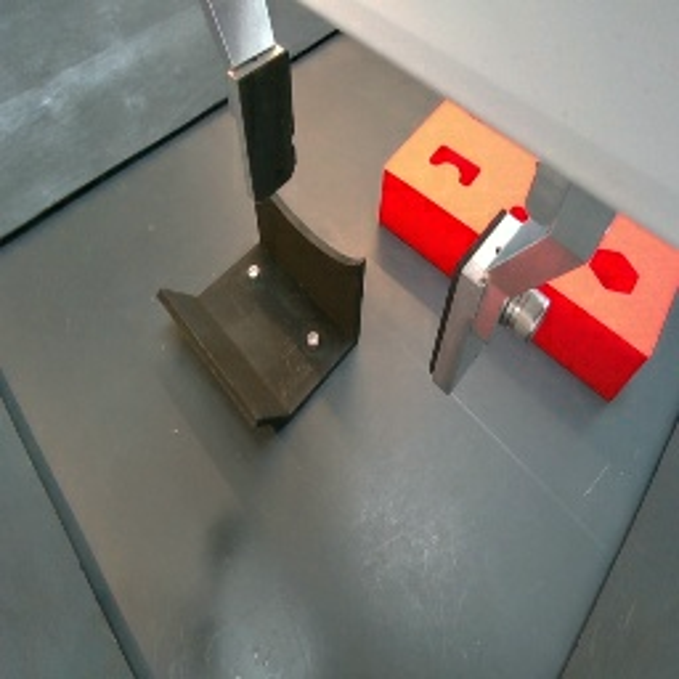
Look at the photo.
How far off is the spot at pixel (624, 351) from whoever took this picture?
293 millimetres

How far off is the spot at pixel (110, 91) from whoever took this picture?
426 millimetres

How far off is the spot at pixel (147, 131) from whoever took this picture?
444 millimetres

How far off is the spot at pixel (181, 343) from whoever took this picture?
344 millimetres

